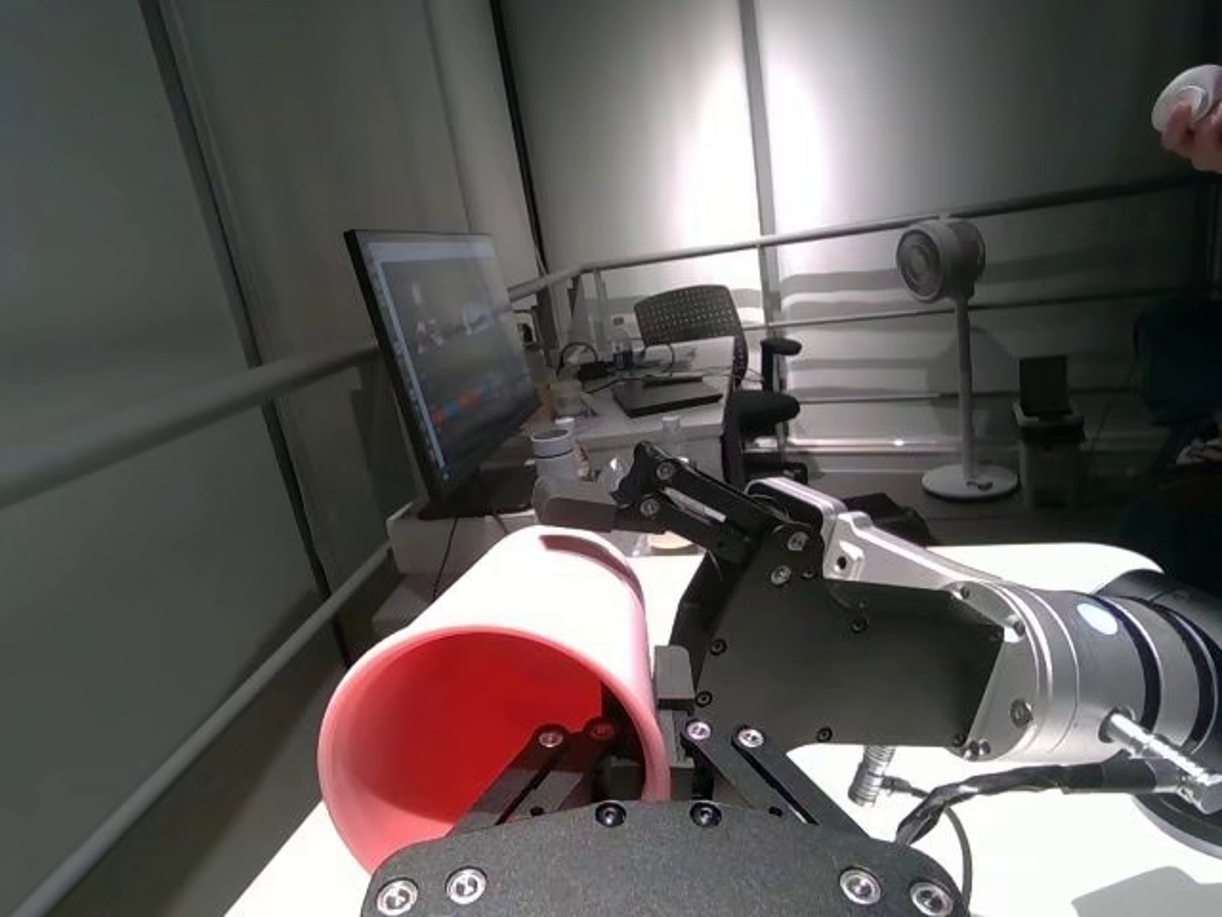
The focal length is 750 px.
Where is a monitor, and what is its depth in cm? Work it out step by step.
Position in the image: (447, 362)
Opposite edges: (416, 234), (488, 458)
Apparent size = √((488 − 416)² + (458 − 234)²) = 235 px
Actual size ≈ 36.5 cm
Depth = focal length × actual size ÷ apparent size = 750 × 36.5 ÷ 235 = 116.5 cm
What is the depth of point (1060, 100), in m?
2.842
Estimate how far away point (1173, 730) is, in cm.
23.7
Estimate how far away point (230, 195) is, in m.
1.283
